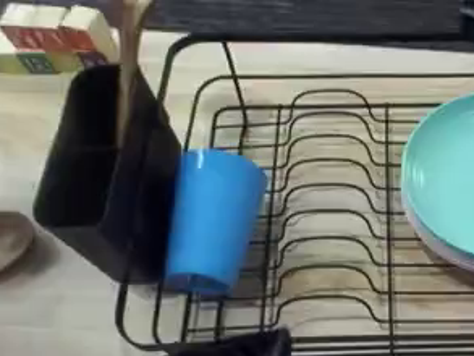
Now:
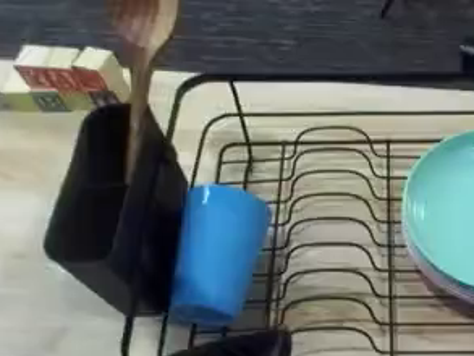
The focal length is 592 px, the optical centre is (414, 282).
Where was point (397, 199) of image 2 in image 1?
[395, 165]
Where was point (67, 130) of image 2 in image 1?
[55, 93]
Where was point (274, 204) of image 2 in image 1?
[269, 170]
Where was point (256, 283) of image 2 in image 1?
[252, 251]
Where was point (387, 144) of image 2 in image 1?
[386, 108]
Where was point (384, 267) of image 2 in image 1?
[383, 235]
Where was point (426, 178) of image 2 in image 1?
[425, 144]
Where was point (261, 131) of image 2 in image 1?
[255, 95]
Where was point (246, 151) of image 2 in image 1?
[241, 115]
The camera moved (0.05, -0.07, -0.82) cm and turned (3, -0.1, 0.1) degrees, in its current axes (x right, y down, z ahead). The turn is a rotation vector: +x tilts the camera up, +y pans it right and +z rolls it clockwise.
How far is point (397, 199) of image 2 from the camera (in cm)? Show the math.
Same point in image 1: (395, 165)
Lens distortion: small
Corrected for the turn = (395, 165) rotated by (-3, 0.1, -0.1) degrees = (396, 197)
Disparity in y = 197 - 199 = -2 px, too small to triangulate
Depth by eye ≈ 59.9 cm
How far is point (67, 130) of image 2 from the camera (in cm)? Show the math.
Same point in image 1: (55, 93)
Lens distortion: small
Corrected for the turn = (55, 93) rotated by (-3, 0.1, -0.1) degrees = (62, 127)
Disparity in x = 62 - 67 = -5 px, too small to triangulate
Depth by eye ≈ 64.4 cm
